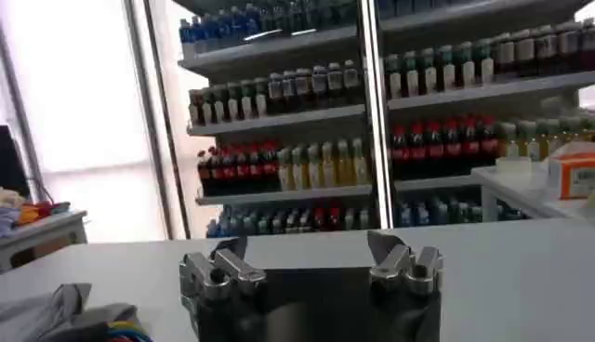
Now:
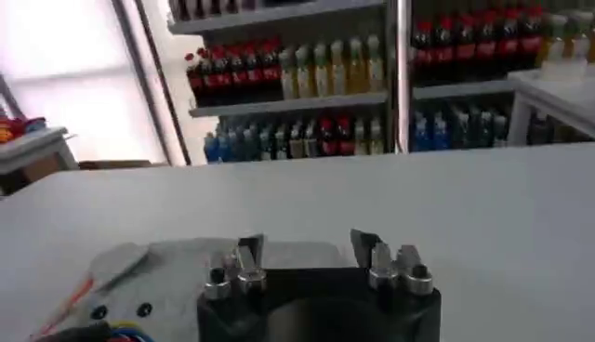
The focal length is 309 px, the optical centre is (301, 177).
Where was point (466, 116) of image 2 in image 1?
[445, 206]
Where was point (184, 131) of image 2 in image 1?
[190, 218]
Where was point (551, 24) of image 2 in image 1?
[504, 130]
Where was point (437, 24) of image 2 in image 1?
[410, 129]
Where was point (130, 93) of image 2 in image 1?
[147, 184]
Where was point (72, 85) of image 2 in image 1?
[96, 176]
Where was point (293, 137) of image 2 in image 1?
[288, 224]
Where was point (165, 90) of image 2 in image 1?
[178, 181]
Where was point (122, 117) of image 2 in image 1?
[135, 205]
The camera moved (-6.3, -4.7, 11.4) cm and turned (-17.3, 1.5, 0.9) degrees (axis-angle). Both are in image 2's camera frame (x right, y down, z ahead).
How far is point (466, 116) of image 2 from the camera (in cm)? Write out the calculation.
Match in image 1: (445, 206)
Lens distortion: small
Corrected for the turn = (445, 206) rotated by (17.3, -1.5, -0.9) degrees = (437, 110)
Parallax in x = 437 - 466 = -29 px
Pixels from centre = 437 - 301 = 136 px
Depth = (focal length * move right - pixels from centre * move ahead) / parallax = (309 * (-6.3) - 136 * 11.4) / (-29) = (-1946.7 - 1550.4) / (-29) = -3497.1 / (-29) = 120.6 cm
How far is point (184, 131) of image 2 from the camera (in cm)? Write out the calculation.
Match in image 1: (190, 218)
Lens distortion: small
Corrected for the turn = (190, 218) rotated by (17.3, -1.5, -0.9) degrees = (180, 126)
Parallax in y = 126 - 131 = -5 px, too small to triangulate
Estimated depth: about 219.7 cm
